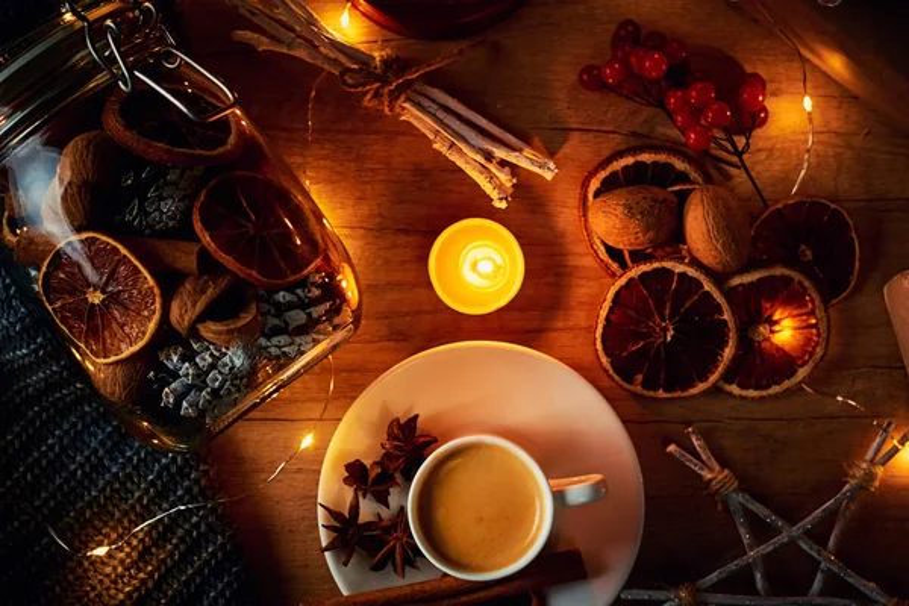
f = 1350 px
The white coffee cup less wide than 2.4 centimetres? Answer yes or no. No
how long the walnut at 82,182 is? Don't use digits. Four centimetres
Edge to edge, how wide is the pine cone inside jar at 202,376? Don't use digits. Three centimetres
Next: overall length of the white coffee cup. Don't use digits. Nine centimetres
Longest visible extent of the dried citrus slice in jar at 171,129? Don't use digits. Six centimetres
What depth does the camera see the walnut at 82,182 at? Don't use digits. Fifty-three centimetres
